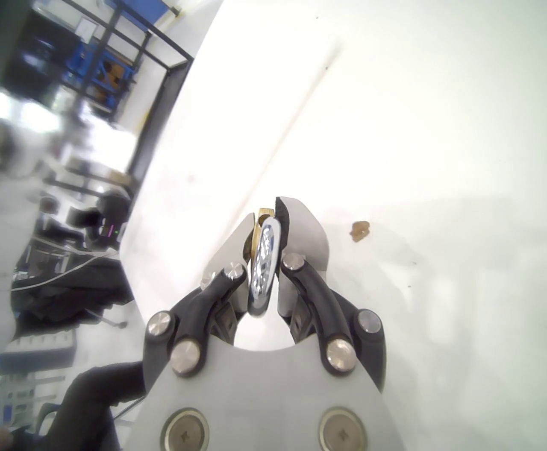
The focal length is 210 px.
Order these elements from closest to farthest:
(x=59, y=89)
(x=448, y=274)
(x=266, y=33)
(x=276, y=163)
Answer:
(x=448, y=274), (x=276, y=163), (x=266, y=33), (x=59, y=89)

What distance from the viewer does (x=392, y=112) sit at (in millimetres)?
140

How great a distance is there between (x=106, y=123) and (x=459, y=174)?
383.9 cm

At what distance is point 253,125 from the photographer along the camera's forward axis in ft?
0.75

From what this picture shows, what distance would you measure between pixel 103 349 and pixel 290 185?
9.664 ft

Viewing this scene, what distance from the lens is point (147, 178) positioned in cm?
39.9

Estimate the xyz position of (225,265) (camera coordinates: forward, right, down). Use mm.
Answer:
(89, -20, 22)

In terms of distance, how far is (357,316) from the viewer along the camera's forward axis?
0.07 metres

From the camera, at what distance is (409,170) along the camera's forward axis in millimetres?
127

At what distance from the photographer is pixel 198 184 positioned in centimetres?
27.3

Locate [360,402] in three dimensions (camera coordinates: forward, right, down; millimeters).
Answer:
(49, 22, 47)

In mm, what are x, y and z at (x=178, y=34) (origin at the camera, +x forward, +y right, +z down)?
(2576, -1237, -2396)

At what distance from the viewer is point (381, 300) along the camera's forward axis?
12.1cm

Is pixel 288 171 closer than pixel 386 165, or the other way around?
pixel 386 165

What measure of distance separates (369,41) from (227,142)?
0.17 metres

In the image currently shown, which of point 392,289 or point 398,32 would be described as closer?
point 392,289

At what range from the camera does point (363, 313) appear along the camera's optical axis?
71 mm

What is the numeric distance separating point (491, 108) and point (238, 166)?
0.20 metres

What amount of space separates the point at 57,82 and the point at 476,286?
12.414ft

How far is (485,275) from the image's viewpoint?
94 millimetres

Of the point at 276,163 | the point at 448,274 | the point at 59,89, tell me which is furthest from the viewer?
the point at 59,89

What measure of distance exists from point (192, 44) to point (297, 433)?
9.816ft

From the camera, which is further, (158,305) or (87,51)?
(87,51)
